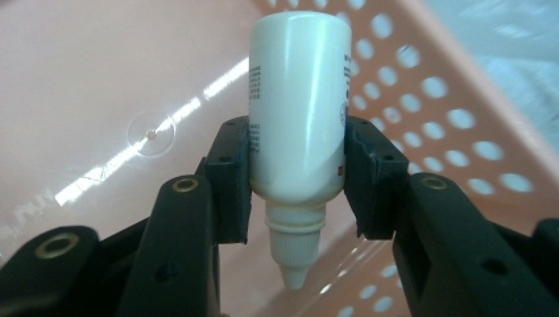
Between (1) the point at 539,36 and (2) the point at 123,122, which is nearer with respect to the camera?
(2) the point at 123,122

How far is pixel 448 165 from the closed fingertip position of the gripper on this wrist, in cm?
7.3

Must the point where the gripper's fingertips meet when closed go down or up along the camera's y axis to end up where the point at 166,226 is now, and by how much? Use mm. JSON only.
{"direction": "down", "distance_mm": 19}

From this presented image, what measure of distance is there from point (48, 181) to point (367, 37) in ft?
0.578

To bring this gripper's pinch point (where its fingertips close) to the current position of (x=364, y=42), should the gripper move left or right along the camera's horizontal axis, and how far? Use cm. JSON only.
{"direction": "right", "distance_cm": 3.1}

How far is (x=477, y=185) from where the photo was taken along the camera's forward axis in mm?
119

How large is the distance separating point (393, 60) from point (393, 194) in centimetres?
6.5

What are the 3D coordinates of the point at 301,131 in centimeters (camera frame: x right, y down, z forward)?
(0.6, -0.8, 8.0)

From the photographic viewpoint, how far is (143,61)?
0.166 meters

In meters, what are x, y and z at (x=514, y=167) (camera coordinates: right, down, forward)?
(0.082, 0.003, 0.099)

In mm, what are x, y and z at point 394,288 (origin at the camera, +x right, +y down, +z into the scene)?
(52, 58, 128)

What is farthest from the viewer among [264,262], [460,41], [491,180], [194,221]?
[460,41]

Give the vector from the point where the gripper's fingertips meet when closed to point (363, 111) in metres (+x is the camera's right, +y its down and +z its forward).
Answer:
(0.040, -0.021, 0.045)

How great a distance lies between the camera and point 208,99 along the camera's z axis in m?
0.166

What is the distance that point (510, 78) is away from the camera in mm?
186

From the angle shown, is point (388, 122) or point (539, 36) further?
point (539, 36)

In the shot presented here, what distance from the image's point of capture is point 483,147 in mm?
105

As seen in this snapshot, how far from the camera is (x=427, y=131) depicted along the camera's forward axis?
123 mm

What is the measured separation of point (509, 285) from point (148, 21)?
19.7 cm

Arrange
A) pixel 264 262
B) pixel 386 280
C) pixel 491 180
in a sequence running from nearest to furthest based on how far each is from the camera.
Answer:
pixel 491 180 < pixel 386 280 < pixel 264 262

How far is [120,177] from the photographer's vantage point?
6.14 inches

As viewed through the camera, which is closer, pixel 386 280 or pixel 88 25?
pixel 386 280

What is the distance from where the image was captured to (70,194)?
15.3 centimetres

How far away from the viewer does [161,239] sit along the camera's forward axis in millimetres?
55

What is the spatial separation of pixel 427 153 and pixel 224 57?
12.3cm

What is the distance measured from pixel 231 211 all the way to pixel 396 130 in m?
0.097

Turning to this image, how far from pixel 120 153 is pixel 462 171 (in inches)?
6.70
